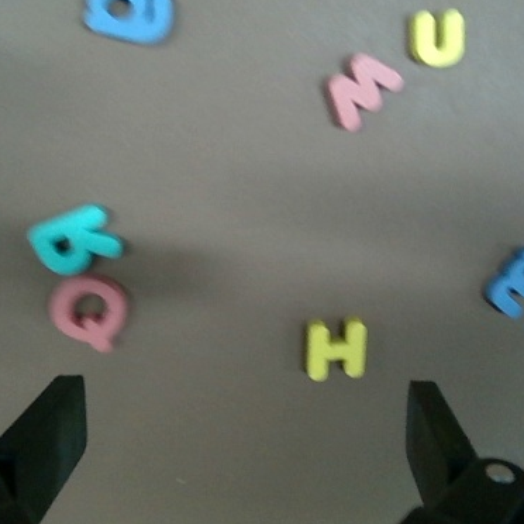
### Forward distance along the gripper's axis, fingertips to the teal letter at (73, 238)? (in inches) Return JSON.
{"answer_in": 3.3}

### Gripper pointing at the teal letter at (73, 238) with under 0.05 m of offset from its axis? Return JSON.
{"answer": false}

